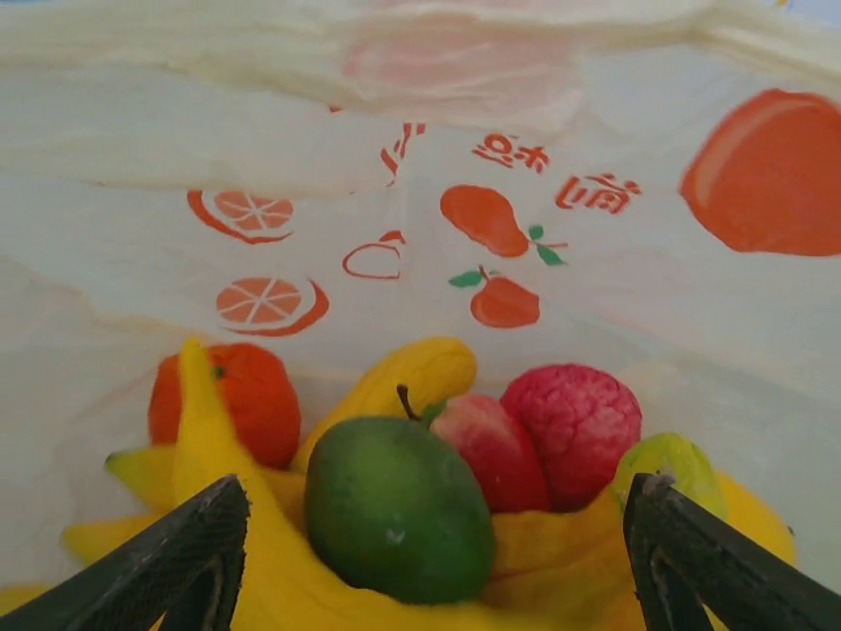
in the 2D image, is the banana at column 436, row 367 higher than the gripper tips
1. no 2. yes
2. yes
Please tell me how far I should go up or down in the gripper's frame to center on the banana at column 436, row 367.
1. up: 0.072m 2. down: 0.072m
2. down: 0.072m
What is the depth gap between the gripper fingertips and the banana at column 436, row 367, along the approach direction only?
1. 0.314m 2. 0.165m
2. 0.165m
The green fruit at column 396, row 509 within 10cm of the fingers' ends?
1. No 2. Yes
2. Yes
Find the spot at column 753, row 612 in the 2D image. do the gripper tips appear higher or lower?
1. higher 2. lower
1. higher
